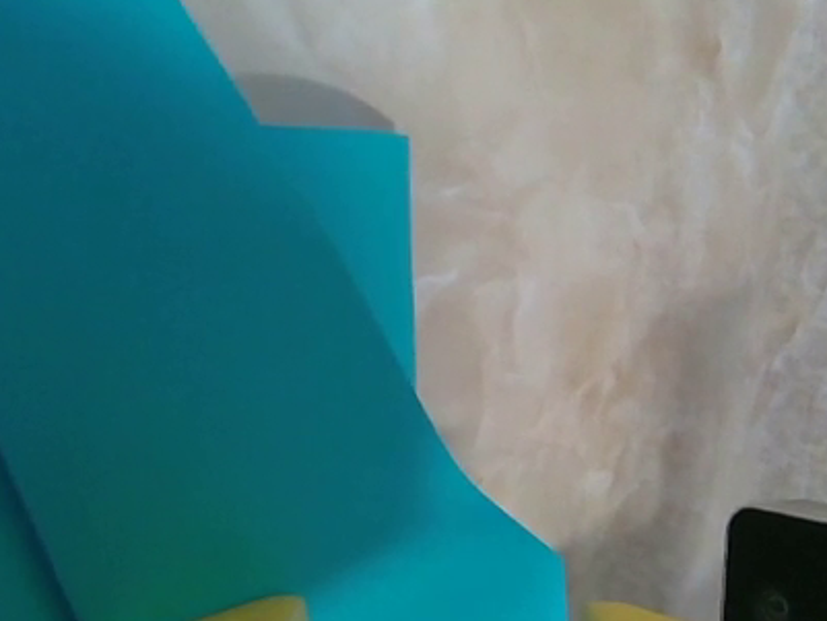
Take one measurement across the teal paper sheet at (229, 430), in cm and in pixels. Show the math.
Actual size ≈ 3.9 cm
Edge pixels: (50, 552), (379, 328)
Size in the image = sqrt((379 - 50)^2 + (552 - 328)^2) = 398 px
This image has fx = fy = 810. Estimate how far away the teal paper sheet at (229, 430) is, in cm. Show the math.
Depth = focal length * actual size / size in the image = 810 * 3.9 / 398 = 7.9 cm
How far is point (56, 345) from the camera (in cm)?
7.0
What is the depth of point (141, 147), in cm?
7.3
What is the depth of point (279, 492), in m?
0.086
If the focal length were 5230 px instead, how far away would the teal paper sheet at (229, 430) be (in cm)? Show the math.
Depth = focal length * actual size / size in the image = 5230 * 3.9 / 398 = 51.2 cm
